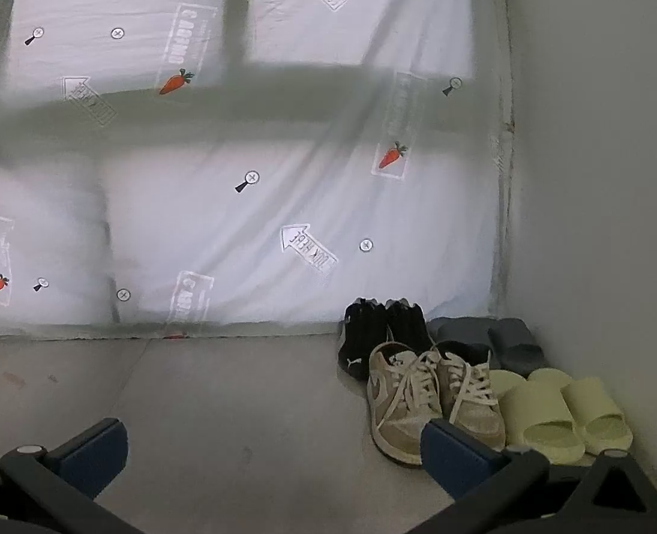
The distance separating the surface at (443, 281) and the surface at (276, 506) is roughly 26 inches.
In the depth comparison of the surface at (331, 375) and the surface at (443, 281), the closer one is the surface at (331, 375).
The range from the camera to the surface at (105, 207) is 33 inches.
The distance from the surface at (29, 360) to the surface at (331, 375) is 24 inches.
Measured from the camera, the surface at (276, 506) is 18 inches away.
